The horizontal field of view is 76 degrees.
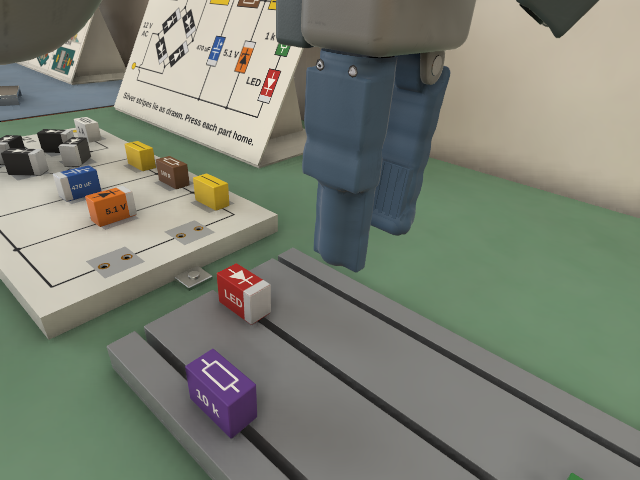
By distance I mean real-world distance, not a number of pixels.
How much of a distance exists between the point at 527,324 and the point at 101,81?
3.596ft

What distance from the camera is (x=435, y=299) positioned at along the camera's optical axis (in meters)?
0.348

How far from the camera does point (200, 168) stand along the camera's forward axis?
57.1 cm

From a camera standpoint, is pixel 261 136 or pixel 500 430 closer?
pixel 500 430

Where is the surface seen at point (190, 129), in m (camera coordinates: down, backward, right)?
(-0.180, -0.668, -0.211)

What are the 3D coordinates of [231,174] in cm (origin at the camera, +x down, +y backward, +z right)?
(-8.9, -55.8, -12.0)

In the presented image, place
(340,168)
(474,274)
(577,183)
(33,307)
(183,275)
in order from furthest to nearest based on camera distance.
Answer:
(577,183)
(474,274)
(183,275)
(33,307)
(340,168)

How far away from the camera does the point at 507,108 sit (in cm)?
58.5

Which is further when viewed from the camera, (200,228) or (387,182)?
(200,228)

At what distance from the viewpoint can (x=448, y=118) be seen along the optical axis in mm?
647

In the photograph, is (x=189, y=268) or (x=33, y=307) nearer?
(x=33, y=307)

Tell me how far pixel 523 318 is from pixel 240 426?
241mm

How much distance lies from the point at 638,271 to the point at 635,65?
25.2 centimetres

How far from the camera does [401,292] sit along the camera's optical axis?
353 millimetres

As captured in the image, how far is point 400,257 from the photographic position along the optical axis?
1.317 ft

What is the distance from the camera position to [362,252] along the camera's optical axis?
0.741 ft

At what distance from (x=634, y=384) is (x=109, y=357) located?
1.167ft

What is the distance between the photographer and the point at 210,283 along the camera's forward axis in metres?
0.350

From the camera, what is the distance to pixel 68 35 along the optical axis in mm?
98

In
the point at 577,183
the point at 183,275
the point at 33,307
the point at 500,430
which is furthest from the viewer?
the point at 577,183

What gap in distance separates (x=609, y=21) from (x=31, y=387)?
2.168ft

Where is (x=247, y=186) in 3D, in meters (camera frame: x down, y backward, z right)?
(-0.069, -0.527, -0.093)

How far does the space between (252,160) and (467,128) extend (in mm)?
332
